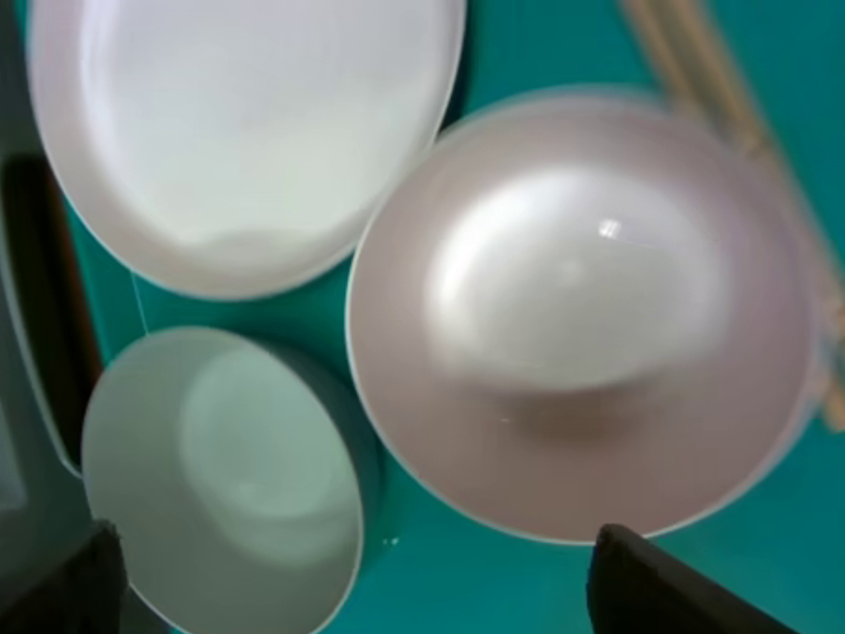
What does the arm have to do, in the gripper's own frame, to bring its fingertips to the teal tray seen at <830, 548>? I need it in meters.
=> Go 0.145 meters right, 0.065 meters down and 0.069 meters forward.
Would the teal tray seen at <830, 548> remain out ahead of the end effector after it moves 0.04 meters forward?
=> yes
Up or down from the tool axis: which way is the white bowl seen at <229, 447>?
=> You'd move down.
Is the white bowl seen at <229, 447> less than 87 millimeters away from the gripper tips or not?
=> no
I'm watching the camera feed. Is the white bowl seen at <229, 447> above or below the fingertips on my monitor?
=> In the camera image, the white bowl seen at <229, 447> is above the fingertips.
